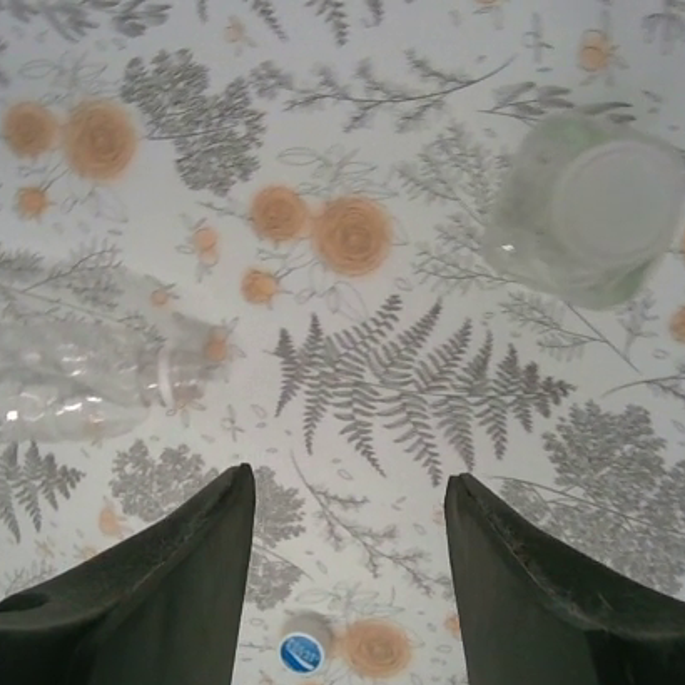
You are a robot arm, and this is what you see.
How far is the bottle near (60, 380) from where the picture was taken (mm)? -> 386 mm
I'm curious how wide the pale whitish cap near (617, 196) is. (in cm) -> 3.3 cm
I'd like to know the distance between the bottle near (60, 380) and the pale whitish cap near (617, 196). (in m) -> 0.327 m
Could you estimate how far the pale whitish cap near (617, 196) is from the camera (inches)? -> 6.7 in
